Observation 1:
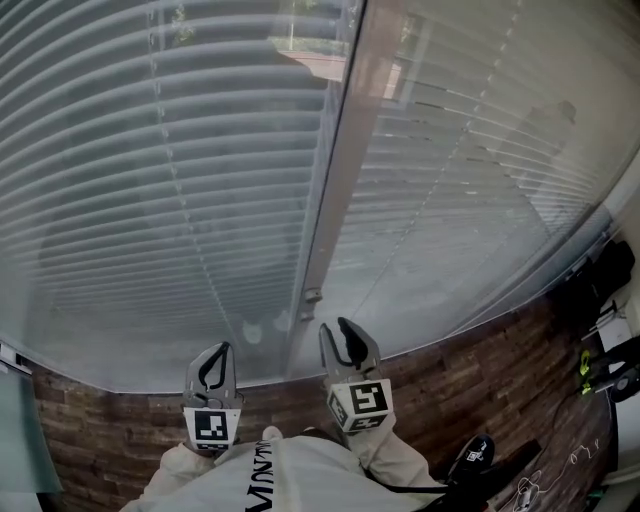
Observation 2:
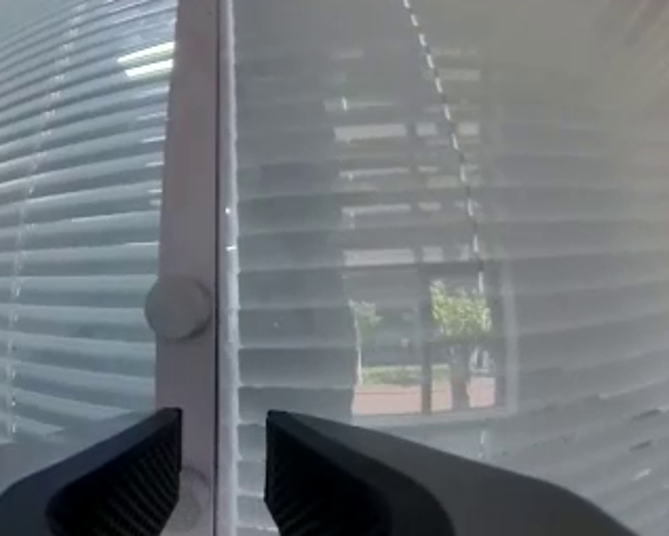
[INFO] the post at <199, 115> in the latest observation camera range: 15 cm
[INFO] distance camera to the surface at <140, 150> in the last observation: 17 cm
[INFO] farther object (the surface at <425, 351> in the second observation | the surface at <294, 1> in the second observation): the surface at <294, 1> in the second observation
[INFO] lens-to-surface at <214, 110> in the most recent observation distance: 16 cm
